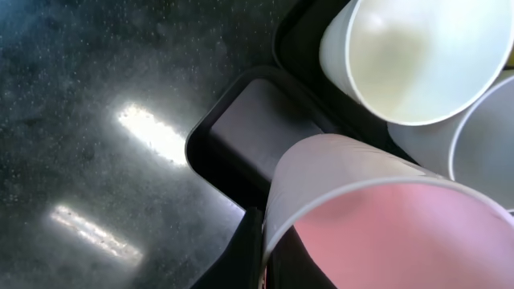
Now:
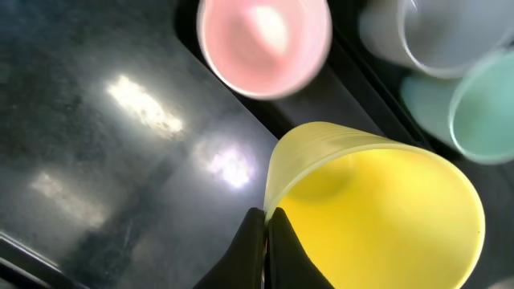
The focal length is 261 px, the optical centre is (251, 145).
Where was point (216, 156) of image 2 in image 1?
hidden
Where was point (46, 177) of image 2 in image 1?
out of view
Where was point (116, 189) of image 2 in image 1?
out of view
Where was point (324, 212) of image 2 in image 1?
out of view
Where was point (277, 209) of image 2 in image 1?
on the gripper
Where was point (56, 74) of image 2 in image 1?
[67, 191]
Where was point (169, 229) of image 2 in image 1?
out of view
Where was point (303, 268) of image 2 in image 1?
on the gripper
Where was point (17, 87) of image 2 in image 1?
[28, 208]
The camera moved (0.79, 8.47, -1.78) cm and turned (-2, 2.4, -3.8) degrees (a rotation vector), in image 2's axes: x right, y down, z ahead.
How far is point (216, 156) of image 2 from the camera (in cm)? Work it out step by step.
Match in image 1: hidden, so can't triangulate
Depth ≈ 26.3 cm
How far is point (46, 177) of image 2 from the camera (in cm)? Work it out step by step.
Match in image 1: out of view, so can't triangulate
Depth ≈ 25.6 cm
